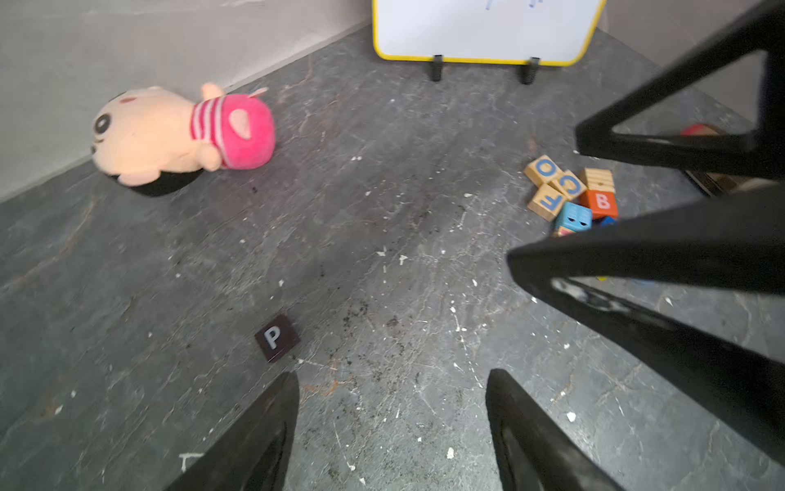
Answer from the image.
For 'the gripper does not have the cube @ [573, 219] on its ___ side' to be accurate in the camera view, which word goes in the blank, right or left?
Left
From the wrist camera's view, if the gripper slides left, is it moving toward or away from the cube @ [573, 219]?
Away from
